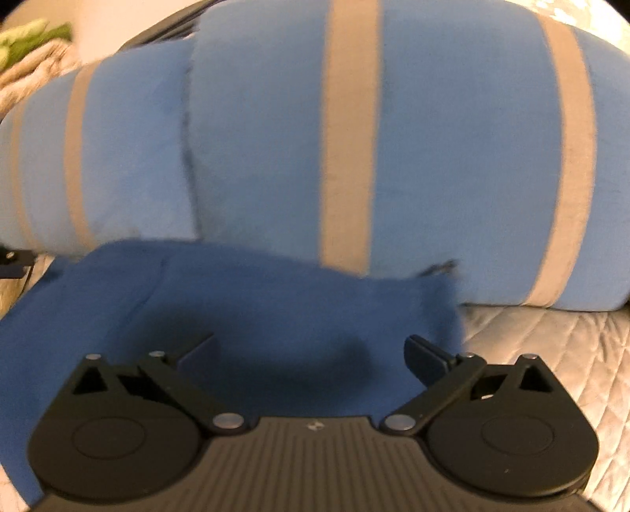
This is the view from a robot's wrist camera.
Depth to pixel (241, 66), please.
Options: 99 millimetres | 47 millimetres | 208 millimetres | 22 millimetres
208 millimetres
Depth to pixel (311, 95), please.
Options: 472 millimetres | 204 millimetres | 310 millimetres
204 millimetres
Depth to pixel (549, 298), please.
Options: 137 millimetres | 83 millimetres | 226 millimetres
226 millimetres
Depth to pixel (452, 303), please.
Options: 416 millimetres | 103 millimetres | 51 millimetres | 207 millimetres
207 millimetres
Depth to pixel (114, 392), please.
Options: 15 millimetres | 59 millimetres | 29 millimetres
59 millimetres
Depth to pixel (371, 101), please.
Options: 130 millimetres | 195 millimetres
195 millimetres
